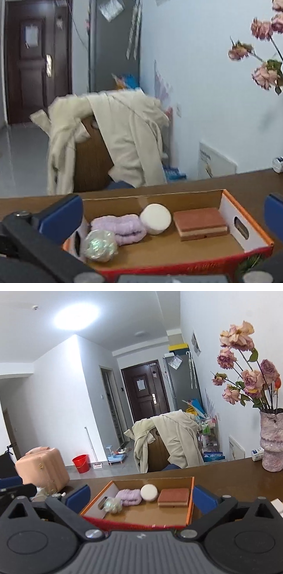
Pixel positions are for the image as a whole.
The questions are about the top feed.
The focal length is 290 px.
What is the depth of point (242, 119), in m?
1.322
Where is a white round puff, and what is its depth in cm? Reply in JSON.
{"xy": [156, 218], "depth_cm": 54.9}
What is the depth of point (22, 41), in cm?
408.2
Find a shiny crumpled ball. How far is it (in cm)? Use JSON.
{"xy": [99, 246], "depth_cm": 44.3}
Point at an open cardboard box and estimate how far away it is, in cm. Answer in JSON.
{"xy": [248, 230], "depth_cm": 49.6}
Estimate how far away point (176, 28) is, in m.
2.029
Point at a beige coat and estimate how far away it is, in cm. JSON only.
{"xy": [114, 142], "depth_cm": 122.4}
